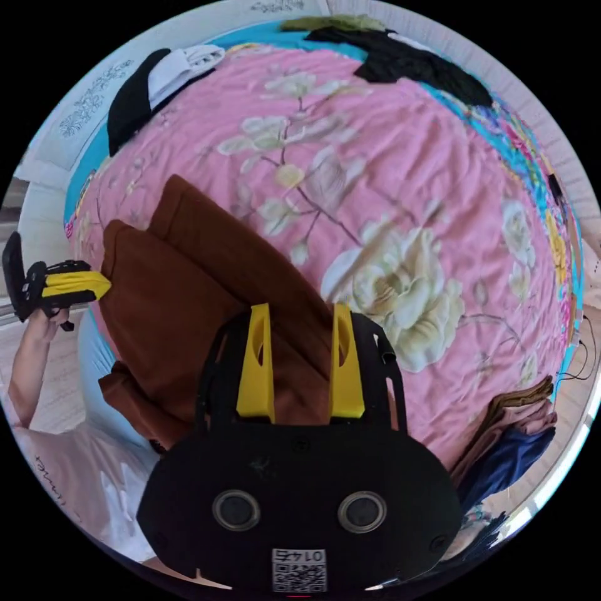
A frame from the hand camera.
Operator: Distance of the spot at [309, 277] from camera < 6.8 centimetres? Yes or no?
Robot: no
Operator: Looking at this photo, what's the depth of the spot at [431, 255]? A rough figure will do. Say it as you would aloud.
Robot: thirteen centimetres
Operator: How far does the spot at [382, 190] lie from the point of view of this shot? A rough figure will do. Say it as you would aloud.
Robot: thirteen centimetres
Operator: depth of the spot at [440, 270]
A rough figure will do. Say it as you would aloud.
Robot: thirteen centimetres
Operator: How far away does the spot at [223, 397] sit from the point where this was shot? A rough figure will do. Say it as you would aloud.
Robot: six centimetres
